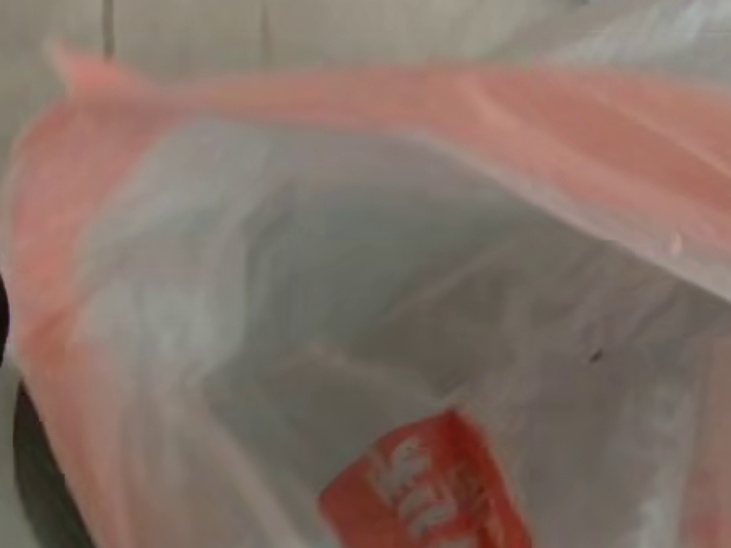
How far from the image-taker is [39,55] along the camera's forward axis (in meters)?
0.378

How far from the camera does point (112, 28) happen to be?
392mm

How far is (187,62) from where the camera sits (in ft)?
1.349

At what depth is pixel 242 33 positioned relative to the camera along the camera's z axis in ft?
1.389
